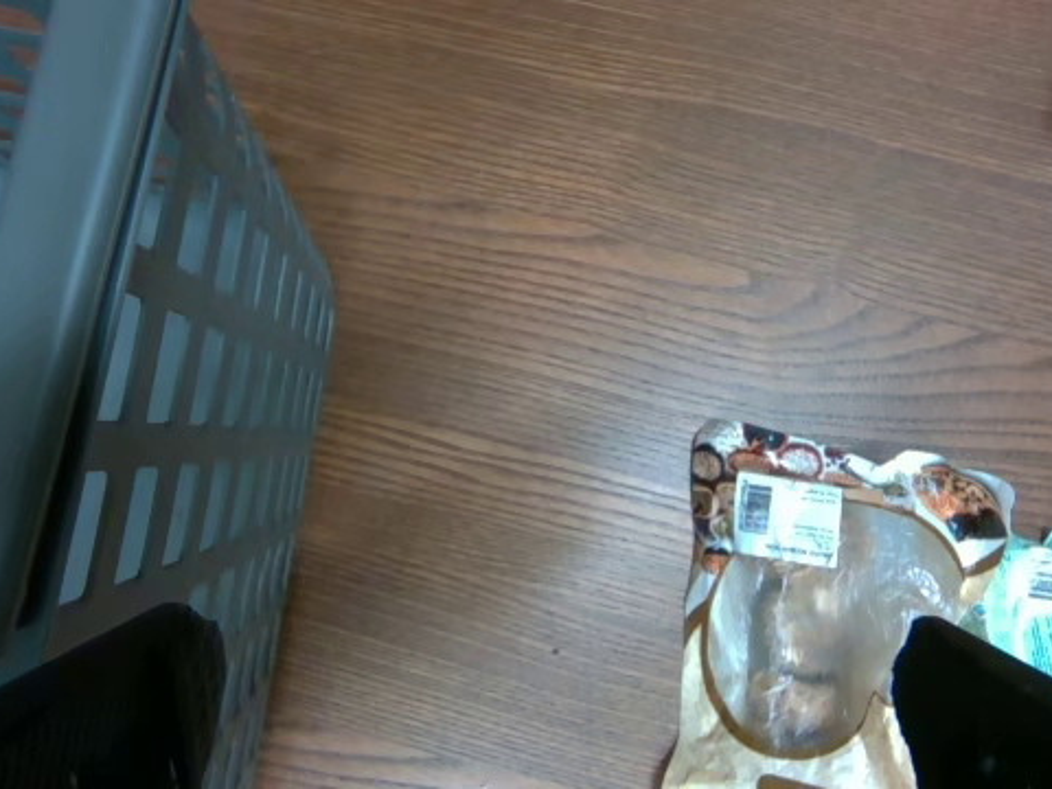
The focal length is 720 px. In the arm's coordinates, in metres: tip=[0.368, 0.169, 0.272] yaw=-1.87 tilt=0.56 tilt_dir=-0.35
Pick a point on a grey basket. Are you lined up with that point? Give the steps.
Grey basket: pixel (90, 281)
Where the gripper would land: (534, 515)
Offset right in the picture ≈ -0.069 m
Offset up in the picture ≈ 0.052 m
Picture right, in the arm's axes = (cos(yaw), sin(yaw)) = (cos(-1.87), sin(-1.87)) = (-0.295, -0.956)
Picture up, in the arm's axes = (-sin(yaw), cos(yaw)) = (0.956, -0.295)
Move = offset right × picture right + offset up × picture up = -0.069 × (-0.295, -0.956) + 0.052 × (0.956, -0.295) = (0.070, 0.051) m
Target = tip + move = (0.368, 0.169) + (0.070, 0.051) = (0.438, 0.220) m
Length of the move = √(0.070² + 0.051²) = 0.087 m
Lined up (within 0.02 m)? 0.087 ≥ 0.02, so no
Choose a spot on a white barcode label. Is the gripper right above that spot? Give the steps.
White barcode label: pixel (785, 507)
Where the gripper would land: (534, 515)
Offset right in the picture ≈ 0.120 m
Offset up in the picture ≈ 0.007 m
Picture right, in the arm's axes = (cos(yaw), sin(yaw)) = (cos(-1.87), sin(-1.87)) = (-0.295, -0.956)
Picture up, in the arm's axes = (-sin(yaw), cos(yaw)) = (0.956, -0.295)
Move = offset right × picture right + offset up × picture up = 0.120 × (-0.295, -0.956) + 0.007 × (0.956, -0.295) = (-0.029, -0.117) m
Target = tip + move = (0.368, 0.169) + (-0.029, -0.117) = (0.339, 0.052) m
Length of the move = √((-0.029)² + (-0.117)²) = 0.121 m
Lined up (within 0.02 m)? 0.121 ≥ 0.02, so no
